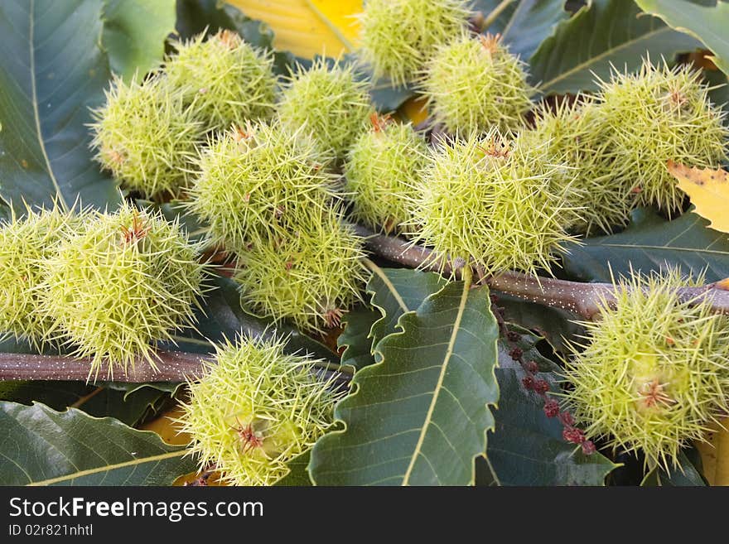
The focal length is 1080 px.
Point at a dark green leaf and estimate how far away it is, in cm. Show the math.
Position in the image: (418, 399)
Endpoints: (359, 483), (488, 293)
Span in pixels = sqrt((488 - 359)**2 + (483 - 293)**2) = 230 px
True span ~ 7.5 cm
Distance = focal length * true span / span in pixels = 1080 * 7.5 / 230 = 35.2 cm
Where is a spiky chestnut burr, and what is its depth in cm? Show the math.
Position in the image: (493, 205)
Endpoints: (410, 204), (572, 205)
Span in pixels = sqrt((572 - 410)**2 + (205 - 204)**2) = 162 px
True span ~ 5.4 cm
Distance = focal length * true span / span in pixels = 1080 * 5.4 / 162 = 36.0 cm
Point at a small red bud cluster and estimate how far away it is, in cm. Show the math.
Position in the image: (541, 386)
Endpoints: (491, 295), (586, 454)
Span in pixels = sqrt((586 - 491)**2 + (454 - 295)**2) = 185 px
True span ~ 6.3 cm
Distance = focal length * true span / span in pixels = 1080 * 6.3 / 185 = 36.8 cm
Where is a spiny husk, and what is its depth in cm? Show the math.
Position in the image: (123, 286)
Endpoints: (61, 338), (184, 233)
Span in pixels = sqrt((184 - 61)**2 + (338 - 233)**2) = 162 px
True span ~ 5.4 cm
Distance = focal length * true span / span in pixels = 1080 * 5.4 / 162 = 36.0 cm
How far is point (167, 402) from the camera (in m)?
0.43
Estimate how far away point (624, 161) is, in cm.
41.6
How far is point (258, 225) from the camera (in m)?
0.39
